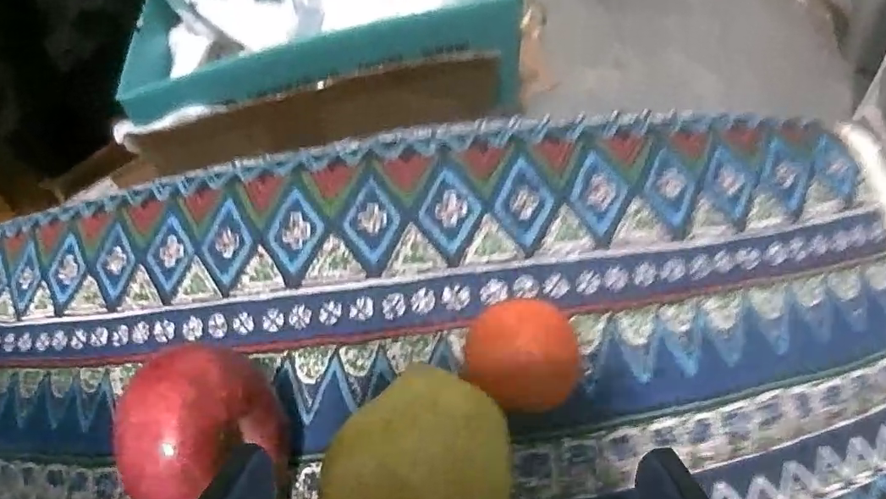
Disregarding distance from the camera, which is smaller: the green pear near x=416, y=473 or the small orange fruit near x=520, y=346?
small orange fruit
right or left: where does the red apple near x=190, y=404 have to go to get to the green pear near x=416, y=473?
right
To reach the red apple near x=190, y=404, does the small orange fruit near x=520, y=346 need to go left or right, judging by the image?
left
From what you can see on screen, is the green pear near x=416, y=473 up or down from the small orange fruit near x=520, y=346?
down
